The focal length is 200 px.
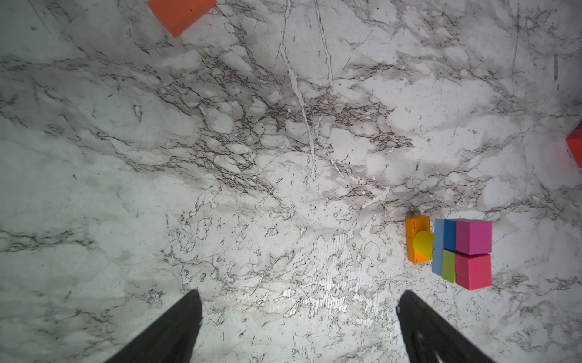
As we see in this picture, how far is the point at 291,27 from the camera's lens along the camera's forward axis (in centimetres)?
24.7

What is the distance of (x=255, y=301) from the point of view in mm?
244

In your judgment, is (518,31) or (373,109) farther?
(518,31)

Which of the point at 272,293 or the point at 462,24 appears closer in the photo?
the point at 272,293

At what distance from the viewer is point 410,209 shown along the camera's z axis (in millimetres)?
290

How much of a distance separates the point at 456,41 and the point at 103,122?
1.519ft

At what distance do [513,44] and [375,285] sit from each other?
41.8 centimetres

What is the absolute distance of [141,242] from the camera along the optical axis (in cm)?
21.6

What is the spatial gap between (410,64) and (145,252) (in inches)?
15.61

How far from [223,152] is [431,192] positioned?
29.0 centimetres

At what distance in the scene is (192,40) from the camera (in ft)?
0.731

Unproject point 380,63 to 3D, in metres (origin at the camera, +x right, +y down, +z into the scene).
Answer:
(0.109, -0.156, 0.275)

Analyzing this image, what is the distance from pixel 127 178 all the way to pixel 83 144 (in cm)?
4.9

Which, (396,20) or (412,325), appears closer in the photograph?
(412,325)

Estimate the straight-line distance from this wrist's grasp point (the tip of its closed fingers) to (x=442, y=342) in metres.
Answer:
0.055

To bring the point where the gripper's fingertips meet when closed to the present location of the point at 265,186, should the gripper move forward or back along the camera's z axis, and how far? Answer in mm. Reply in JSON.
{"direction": "forward", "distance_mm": 150}

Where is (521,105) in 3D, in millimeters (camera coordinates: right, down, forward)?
(363, -125, 333)

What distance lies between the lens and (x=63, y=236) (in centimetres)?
20.1

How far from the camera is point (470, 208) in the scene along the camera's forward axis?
31.4cm

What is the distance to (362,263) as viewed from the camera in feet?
0.900

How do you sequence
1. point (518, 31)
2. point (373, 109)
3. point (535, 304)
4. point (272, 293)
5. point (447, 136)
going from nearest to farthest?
point (272, 293)
point (373, 109)
point (447, 136)
point (518, 31)
point (535, 304)

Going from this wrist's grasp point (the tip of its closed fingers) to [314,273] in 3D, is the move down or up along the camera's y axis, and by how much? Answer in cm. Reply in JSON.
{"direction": "down", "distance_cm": 5.2}

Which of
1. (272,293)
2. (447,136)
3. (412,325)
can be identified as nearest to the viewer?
(412,325)

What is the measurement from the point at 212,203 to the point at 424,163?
0.290 metres

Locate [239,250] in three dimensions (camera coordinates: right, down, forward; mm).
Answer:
(-70, 71, 239)

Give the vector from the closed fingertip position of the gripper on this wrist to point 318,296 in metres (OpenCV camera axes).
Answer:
(0.025, 0.081, 0.167)

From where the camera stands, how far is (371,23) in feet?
0.886
